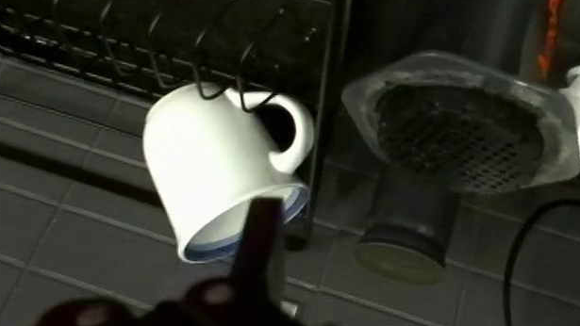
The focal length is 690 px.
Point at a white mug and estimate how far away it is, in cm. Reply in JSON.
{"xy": [220, 164], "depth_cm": 42.2}
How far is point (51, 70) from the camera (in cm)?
53.2
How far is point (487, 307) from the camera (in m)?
0.485
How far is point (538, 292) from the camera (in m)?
0.493
